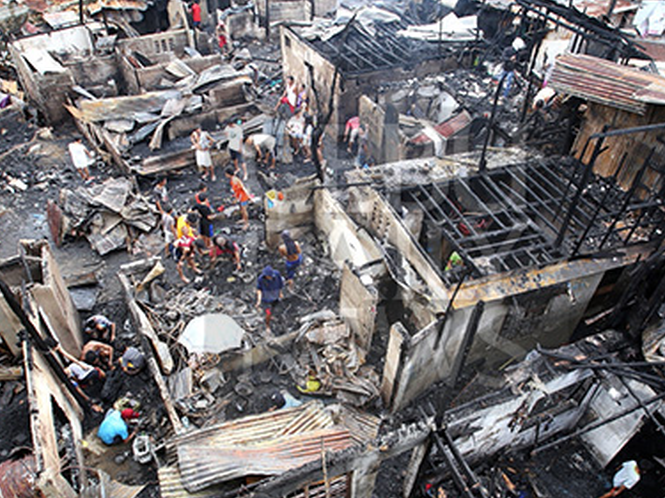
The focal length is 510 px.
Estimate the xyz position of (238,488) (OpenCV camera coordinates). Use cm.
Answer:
(-128, 327, 664)

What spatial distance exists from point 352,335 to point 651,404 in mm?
5818

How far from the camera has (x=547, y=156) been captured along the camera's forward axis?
13.4 meters

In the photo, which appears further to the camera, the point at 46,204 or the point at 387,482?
the point at 46,204

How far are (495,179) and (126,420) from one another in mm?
10138

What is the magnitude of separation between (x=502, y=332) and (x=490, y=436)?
271cm

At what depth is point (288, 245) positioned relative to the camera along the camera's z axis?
12574 mm

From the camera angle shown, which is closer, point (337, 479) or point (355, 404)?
point (337, 479)

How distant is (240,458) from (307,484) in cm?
108

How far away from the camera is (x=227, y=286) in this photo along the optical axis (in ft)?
43.5

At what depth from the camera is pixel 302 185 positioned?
13.3 metres

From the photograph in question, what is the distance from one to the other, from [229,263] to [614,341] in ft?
30.9

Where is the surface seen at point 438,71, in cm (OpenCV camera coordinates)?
(413, -675, 2006)

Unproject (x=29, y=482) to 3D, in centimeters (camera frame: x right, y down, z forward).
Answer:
(-437, 339, 712)

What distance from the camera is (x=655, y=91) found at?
10.9 m

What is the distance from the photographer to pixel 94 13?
88.7 ft

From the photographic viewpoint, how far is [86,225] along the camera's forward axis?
14.9 m

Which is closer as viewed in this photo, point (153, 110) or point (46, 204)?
point (46, 204)

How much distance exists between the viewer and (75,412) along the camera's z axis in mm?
9749

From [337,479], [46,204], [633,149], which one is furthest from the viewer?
[46,204]

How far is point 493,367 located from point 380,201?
4612mm

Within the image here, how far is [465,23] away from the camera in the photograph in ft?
71.8

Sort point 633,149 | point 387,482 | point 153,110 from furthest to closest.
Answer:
point 153,110 > point 633,149 > point 387,482
